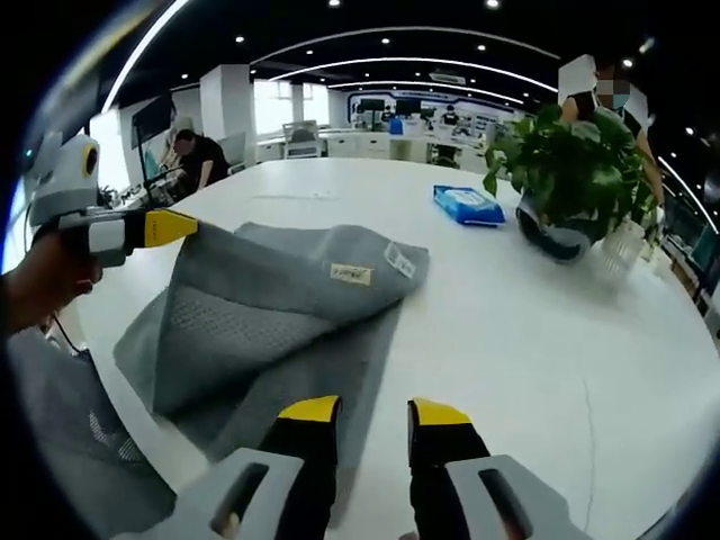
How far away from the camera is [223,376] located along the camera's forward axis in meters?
0.158

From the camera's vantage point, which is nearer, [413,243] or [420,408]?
[420,408]

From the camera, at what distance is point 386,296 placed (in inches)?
9.69

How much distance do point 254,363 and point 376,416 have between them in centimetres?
10.7

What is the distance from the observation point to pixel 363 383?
184 millimetres

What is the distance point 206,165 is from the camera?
4.884 ft

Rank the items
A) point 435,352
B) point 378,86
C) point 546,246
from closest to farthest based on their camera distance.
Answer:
point 435,352 < point 546,246 < point 378,86

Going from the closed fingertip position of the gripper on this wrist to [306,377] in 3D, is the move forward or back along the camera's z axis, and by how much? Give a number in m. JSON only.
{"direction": "forward", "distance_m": 0.057}

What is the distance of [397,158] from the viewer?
264.2 cm

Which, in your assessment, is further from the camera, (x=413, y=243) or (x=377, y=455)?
(x=413, y=243)

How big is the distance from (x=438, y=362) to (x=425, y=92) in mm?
6958

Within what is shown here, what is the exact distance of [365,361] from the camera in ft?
0.656

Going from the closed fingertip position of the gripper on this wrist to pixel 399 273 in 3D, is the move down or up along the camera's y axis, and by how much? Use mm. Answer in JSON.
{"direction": "up", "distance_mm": 73}

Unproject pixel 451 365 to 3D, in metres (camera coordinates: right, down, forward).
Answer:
(0.073, 0.068, 0.196)

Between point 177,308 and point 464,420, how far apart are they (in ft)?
0.643

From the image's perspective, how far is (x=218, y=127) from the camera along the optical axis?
2.640m

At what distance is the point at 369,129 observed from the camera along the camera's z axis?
4.822 m

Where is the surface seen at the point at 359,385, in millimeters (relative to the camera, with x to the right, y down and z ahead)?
(-9, 78, 182)

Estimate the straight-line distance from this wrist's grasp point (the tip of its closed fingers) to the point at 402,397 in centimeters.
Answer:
5.7

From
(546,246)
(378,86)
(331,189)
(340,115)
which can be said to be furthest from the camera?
(340,115)

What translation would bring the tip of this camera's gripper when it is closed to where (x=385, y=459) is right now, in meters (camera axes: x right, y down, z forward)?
(-0.001, 0.063, 0.007)

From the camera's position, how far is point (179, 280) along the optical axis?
14.0 cm

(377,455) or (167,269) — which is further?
(167,269)

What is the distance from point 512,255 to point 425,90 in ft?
22.284

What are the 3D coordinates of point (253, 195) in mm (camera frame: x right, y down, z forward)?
(-344, -277, 604)

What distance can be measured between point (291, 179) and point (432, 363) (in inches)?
29.52

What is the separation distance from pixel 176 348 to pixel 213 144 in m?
2.335
